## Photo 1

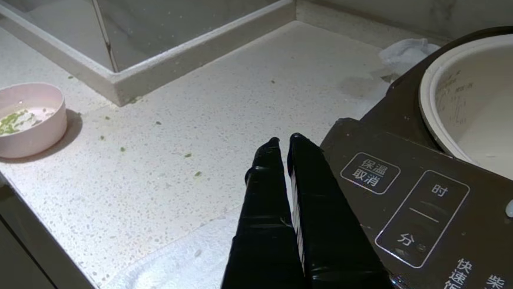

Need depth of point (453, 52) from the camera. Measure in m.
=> ~0.315 metres
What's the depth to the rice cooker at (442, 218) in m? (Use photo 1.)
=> ~0.150 metres
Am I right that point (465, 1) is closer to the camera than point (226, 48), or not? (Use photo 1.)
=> yes
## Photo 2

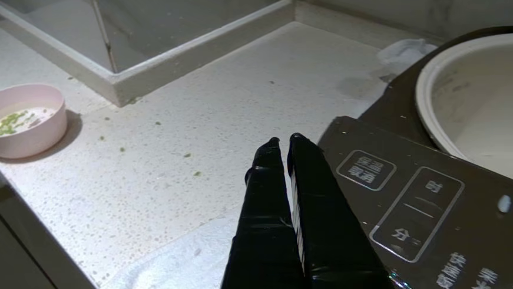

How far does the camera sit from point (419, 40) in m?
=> ~0.607 metres
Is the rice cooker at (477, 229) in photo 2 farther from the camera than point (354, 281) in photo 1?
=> yes
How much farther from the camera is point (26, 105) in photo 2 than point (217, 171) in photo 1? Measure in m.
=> 0.089 metres
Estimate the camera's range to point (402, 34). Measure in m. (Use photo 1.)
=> ~0.681 metres
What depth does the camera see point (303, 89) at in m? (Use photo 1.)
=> ~0.609 metres
